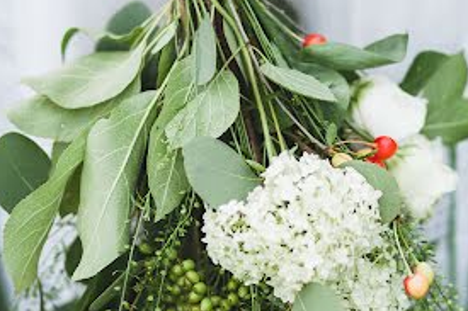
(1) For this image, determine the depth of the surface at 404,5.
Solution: 0.861 m
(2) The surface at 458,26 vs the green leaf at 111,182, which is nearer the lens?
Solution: the green leaf at 111,182
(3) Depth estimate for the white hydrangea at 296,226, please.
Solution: 0.662 m
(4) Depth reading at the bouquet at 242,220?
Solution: 0.679 m
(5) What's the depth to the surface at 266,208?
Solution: 0.669 m
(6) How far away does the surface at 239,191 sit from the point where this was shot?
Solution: 0.691 m
